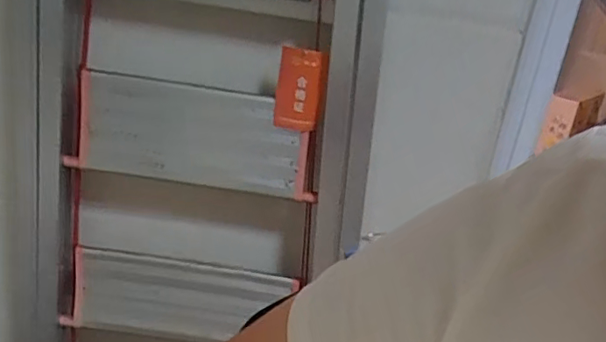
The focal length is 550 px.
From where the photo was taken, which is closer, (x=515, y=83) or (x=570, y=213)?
(x=570, y=213)

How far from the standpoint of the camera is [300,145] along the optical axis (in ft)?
2.06

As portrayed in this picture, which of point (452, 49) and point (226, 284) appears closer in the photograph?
point (452, 49)

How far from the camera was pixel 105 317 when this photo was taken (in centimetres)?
73.5

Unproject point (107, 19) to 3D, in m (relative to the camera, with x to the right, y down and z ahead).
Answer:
(-0.216, -0.167, 0.603)

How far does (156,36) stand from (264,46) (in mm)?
117

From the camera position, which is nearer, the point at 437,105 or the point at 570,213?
the point at 570,213

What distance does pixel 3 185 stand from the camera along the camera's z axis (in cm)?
72.8

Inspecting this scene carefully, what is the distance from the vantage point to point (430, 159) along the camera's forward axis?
0.65 metres

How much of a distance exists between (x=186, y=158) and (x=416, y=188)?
0.906 feet

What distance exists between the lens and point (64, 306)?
2.509 ft

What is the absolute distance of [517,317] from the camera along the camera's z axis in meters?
0.19

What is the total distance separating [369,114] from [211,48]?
19.1 centimetres

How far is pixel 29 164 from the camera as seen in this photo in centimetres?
69.8

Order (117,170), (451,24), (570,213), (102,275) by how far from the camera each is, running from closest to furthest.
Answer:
(570,213) < (451,24) < (117,170) < (102,275)

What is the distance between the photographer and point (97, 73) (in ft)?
1.97

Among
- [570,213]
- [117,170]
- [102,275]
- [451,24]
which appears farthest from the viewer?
[102,275]

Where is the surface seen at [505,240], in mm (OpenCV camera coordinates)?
(78, 27, 209)

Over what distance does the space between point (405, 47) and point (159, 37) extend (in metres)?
0.26

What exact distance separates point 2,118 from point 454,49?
21.01 inches

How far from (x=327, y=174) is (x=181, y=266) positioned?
239mm

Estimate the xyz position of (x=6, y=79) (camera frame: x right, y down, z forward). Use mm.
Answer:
(-331, -102, 611)

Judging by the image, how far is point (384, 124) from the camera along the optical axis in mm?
613
